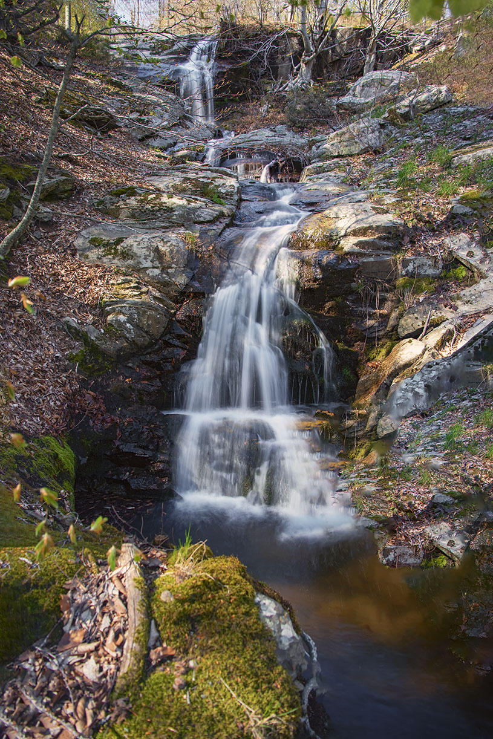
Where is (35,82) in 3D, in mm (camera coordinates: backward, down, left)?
(-9984, -6939, 5089)

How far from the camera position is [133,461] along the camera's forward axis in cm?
621

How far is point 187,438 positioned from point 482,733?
15.5 ft

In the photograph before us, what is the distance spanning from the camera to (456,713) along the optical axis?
9.57ft

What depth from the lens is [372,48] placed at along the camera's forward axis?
16641 mm

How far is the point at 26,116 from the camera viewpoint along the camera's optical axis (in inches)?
352

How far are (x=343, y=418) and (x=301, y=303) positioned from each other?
96.2 inches

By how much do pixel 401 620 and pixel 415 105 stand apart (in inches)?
557

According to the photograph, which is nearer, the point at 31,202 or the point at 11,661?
the point at 11,661

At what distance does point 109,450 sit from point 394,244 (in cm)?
629

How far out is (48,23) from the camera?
5.31m

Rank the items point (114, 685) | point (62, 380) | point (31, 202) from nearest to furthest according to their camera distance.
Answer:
point (114, 685) < point (31, 202) < point (62, 380)

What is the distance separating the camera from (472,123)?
11.1m

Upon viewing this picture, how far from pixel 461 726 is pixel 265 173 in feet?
47.1

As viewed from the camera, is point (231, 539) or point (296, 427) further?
point (296, 427)

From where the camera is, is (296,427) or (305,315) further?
(305,315)

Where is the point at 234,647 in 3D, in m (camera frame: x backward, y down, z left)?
(-2.05, 1.38, 0.06)

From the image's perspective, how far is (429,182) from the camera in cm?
928

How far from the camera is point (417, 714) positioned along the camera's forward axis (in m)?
2.93

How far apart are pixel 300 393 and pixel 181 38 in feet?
18.6

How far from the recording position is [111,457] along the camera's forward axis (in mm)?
6168

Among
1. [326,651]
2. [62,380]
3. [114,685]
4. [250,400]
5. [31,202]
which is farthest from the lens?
[250,400]

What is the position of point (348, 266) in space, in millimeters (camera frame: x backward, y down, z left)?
(-7742, -1933, -1916)
